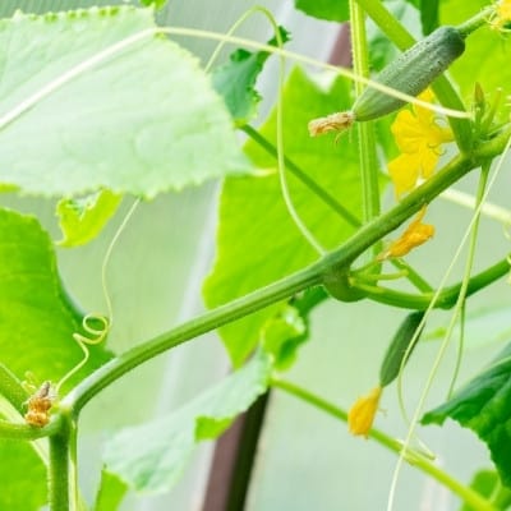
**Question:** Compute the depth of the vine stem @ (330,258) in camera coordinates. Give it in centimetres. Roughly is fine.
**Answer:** It's roughly 58 centimetres from the lens.

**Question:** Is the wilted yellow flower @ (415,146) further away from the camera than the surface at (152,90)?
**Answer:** Yes.

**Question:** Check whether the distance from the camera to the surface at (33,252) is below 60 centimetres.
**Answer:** No.

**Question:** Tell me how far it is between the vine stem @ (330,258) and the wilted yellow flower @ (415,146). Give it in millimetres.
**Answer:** About 64 millimetres.

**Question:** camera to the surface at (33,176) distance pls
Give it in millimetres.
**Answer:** Close to 433 millimetres.

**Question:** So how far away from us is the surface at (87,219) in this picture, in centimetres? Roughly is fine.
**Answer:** Maybe 77 centimetres.

